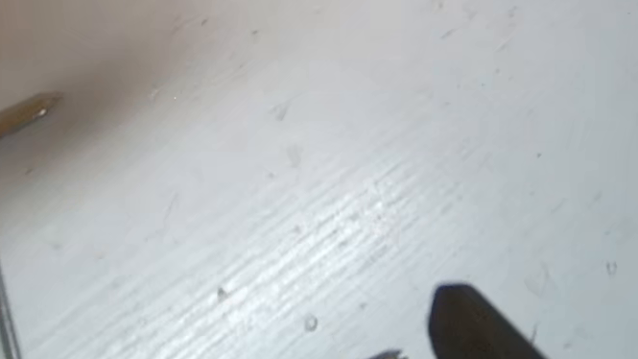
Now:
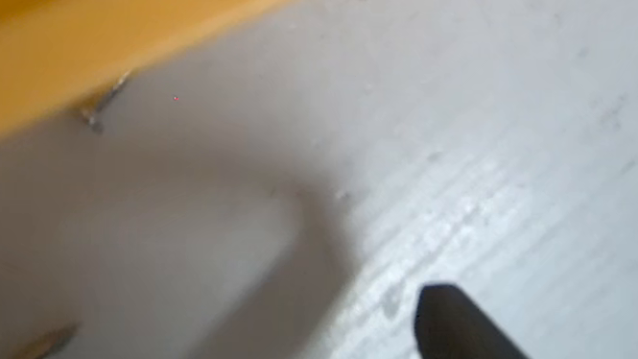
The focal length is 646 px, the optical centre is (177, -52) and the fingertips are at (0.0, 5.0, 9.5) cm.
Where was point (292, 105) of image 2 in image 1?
out of view
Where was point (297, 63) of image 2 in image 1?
out of view
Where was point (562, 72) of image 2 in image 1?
out of view
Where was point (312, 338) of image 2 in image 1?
[222, 125]
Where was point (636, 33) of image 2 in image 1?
out of view
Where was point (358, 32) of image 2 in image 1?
out of view
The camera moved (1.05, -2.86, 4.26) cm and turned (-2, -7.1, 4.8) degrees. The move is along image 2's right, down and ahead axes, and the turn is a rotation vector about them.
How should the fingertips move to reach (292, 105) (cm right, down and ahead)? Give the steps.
In image 1: out of view, so can't triangulate
Depth by eye ≈ 10.8 cm
Right of the camera = (x - centre x) · depth / focal length = (292 - 177) · 10.8 / 646 = 1.9 cm
Down from the camera = (y - centre y) · depth / focal length = (105 - (-52)) · 10.8 / 646 = 2.6 cm
Offset = (right, down, depth) - fingertips = (1.9, 2.6, 10.8) - (0.0, 5.0, 9.5) = (1.9, -2.4, 1.3) cm
Between the fingers? no
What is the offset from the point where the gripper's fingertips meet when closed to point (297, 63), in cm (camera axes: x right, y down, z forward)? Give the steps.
In image 1: out of view, so can't triangulate
Depth by eye ≈ 10.8 cm
Right of the camera = (x - centre x) · depth / focal length = (297 - 177) · 10.8 / 646 = 2.0 cm
Down from the camera = (y - centre y) · depth / focal length = (63 - (-52)) · 10.8 / 646 = 1.9 cm
Offset = (right, down, depth) - fingertips = (2.0, 1.9, 10.8) - (0.0, 5.0, 9.5) = (2.0, -3.1, 1.3) cm
Between the fingers? no
